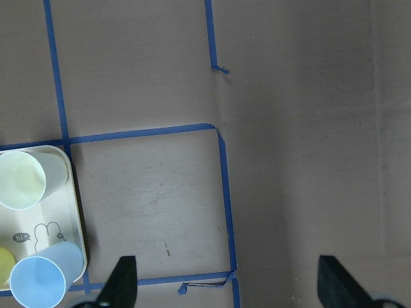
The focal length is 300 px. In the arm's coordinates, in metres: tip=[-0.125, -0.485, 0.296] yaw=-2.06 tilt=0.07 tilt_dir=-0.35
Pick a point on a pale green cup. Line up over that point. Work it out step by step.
Pale green cup: pixel (22, 180)
Going straight down, the gripper lands at: (218, 183)
Gap right in the image ≈ -0.309 m
Gap up in the image ≈ 0.011 m
Image right, in the arm's axes = (cos(yaw), sin(yaw)) = (cos(-2.06), sin(-2.06)) = (-0.470, -0.883)
Image up, in the arm's axes = (-sin(yaw), cos(yaw)) = (0.883, -0.470)
Move = gap right × image right + gap up × image up = -0.309 × (-0.470, -0.883) + 0.011 × (0.883, -0.470) = (0.155, 0.268) m
Goal = tip + move = (-0.125, -0.485) + (0.155, 0.268) = (0.030, -0.217) m
Distance to move = √(0.155² + 0.268²) = 0.310 m
Lined up already (within 0.02 m)? 0.310 ≥ 0.02, so no
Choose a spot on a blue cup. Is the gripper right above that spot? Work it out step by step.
Blue cup: pixel (42, 283)
Going straight down, the gripper lands at: (218, 183)
Gap right in the image ≈ -0.269 m
Gap up in the image ≈ -0.143 m
Image right, in the arm's axes = (cos(yaw), sin(yaw)) = (cos(-2.06), sin(-2.06)) = (-0.470, -0.883)
Image up, in the arm's axes = (-sin(yaw), cos(yaw)) = (0.883, -0.470)
Move = gap right × image right + gap up × image up = -0.269 × (-0.470, -0.883) + (-0.143) × (0.883, -0.470) = (0.000, 0.305) m
Goal = tip + move = (-0.125, -0.485) + (0.000, 0.305) = (-0.125, -0.180) m
Distance to move = √(0.000² + 0.305²) = 0.305 m
Lined up (within 0.02 m)? 0.305 ≥ 0.02, so no
